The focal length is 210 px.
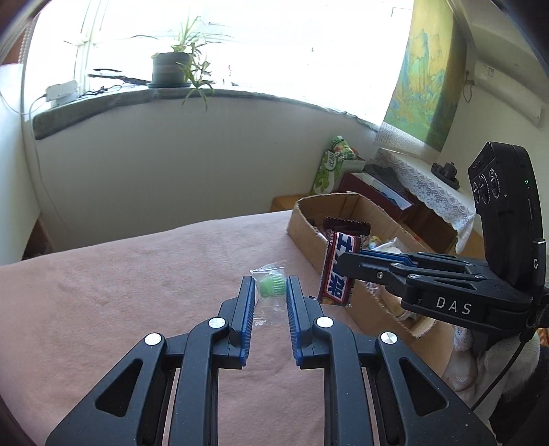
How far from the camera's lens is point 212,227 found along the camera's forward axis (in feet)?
1.043

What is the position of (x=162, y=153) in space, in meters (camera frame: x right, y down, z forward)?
(-0.327, -0.225, 0.550)

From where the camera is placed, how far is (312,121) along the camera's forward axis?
0.761 metres

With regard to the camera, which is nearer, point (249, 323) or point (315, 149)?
point (249, 323)

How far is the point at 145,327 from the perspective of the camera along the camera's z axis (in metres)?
0.175

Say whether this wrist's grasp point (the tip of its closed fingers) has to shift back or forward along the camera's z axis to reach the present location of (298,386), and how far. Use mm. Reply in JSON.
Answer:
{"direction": "forward", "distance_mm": 30}

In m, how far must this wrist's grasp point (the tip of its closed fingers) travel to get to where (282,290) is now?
0.023

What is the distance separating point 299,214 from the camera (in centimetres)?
29.8

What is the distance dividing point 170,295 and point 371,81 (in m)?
2.354

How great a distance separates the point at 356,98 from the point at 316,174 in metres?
1.391

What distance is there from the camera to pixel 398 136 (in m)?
1.056

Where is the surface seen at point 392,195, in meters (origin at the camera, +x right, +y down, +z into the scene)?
(0.574, -0.154, 0.870)

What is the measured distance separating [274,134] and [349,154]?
339 millimetres

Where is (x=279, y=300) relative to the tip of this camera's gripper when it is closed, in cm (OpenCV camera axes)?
(0.5, 0.4, -2.3)

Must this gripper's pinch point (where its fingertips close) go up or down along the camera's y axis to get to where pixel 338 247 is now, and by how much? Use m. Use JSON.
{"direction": "up", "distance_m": 0.019}

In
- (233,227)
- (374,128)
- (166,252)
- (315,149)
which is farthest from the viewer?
(374,128)

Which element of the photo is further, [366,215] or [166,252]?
[366,215]

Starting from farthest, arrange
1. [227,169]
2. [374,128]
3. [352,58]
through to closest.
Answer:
[352,58] > [374,128] > [227,169]

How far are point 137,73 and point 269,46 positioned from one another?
912 millimetres

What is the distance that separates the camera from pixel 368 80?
1.553 m

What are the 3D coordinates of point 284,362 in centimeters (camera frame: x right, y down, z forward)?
(1.4, 13.5, 18.1)

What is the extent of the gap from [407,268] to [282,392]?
156 mm

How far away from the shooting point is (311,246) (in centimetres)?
28.7

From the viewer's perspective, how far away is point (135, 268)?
228mm

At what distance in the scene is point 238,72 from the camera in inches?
43.20

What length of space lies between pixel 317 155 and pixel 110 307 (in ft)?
3.004

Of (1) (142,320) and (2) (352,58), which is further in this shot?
(2) (352,58)
